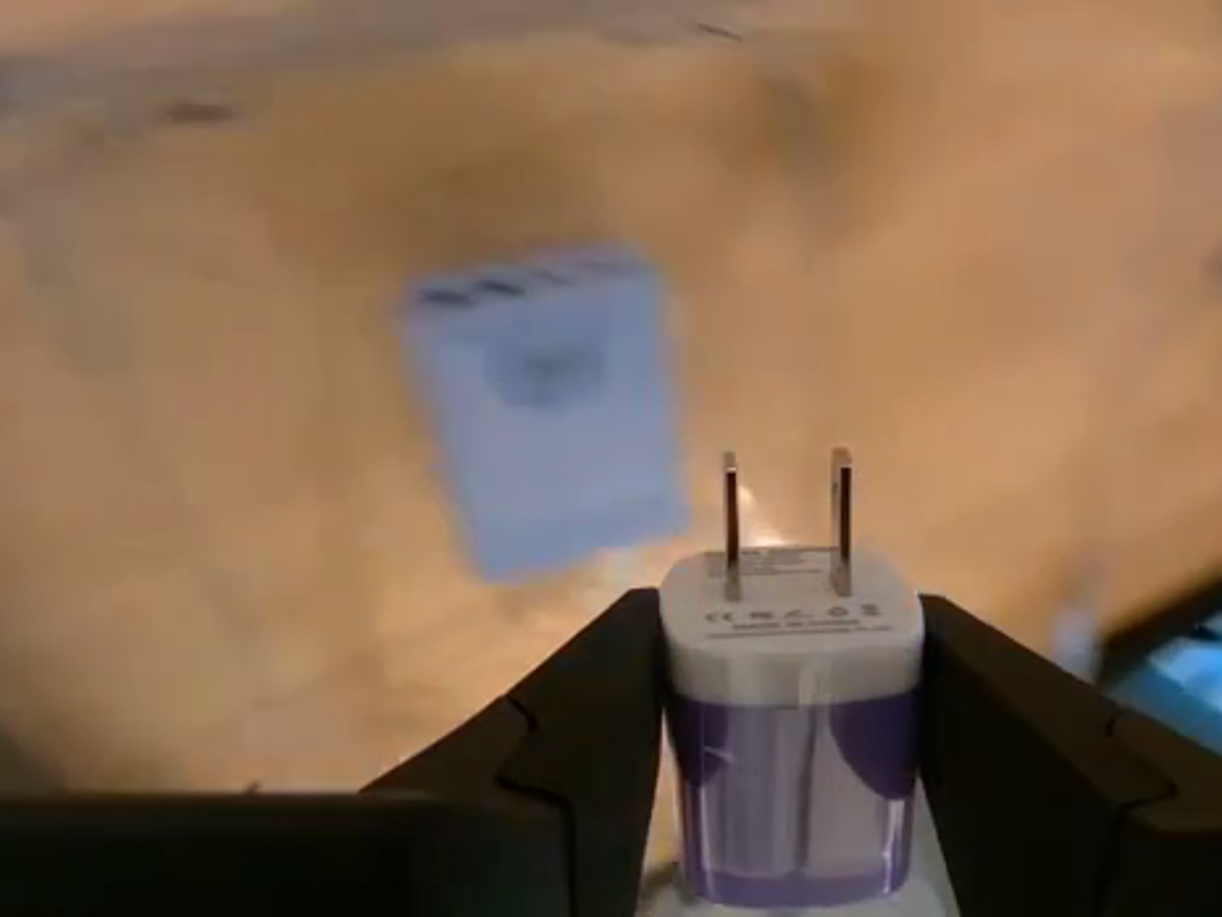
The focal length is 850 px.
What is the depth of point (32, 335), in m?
0.146
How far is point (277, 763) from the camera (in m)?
0.211
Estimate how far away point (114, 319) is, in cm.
15.0
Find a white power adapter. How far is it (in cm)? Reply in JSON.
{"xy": [789, 618], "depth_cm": 9.1}
